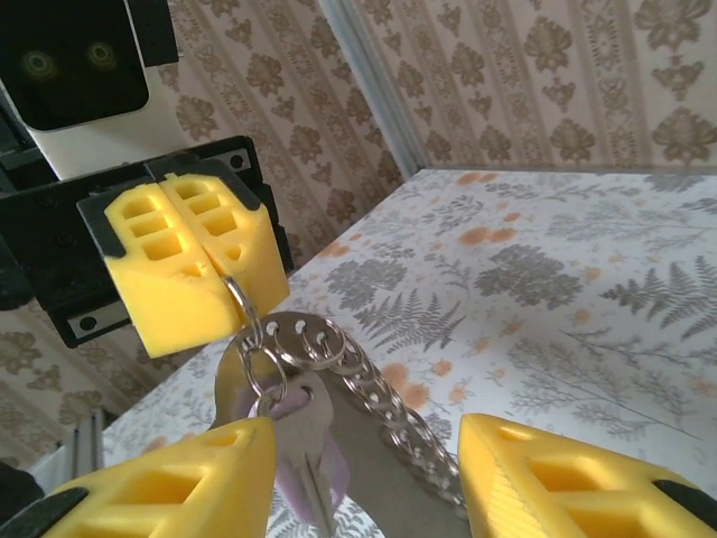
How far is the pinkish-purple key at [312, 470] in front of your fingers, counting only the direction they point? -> around 0.017 metres
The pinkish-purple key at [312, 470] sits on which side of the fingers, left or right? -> left
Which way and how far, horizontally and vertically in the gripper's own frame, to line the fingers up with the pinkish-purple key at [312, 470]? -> 0.015 metres left and 0.030 metres down
